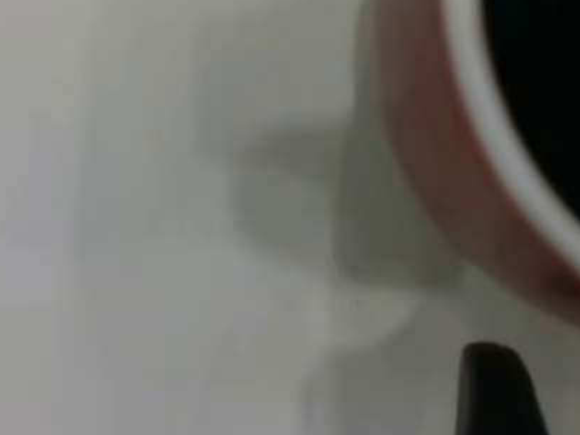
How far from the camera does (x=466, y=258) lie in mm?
177

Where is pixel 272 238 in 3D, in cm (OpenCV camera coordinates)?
(-0.4, 0.4, 18.1)

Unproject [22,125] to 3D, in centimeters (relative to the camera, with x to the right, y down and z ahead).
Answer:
(-5.6, -1.9, 18.7)

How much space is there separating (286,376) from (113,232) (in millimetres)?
47

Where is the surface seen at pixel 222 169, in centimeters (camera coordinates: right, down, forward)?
(-1.4, -1.0, 18.1)

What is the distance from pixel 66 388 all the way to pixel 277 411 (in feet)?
0.15

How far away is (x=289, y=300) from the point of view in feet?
0.59

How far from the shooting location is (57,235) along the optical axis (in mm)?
187

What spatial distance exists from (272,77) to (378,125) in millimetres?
24

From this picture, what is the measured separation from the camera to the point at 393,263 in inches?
7.02

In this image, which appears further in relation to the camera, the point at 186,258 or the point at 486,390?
the point at 186,258

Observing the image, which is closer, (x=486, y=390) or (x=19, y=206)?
(x=486, y=390)

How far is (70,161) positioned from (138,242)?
0.02 m

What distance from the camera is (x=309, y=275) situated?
18.0 cm

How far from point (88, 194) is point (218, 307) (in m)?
0.04

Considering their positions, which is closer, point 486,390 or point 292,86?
point 486,390

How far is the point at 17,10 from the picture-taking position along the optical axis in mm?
185

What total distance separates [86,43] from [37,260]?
47 millimetres

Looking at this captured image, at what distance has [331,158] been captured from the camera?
0.18 m

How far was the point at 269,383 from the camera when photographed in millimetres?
183

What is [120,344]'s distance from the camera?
0.613 feet
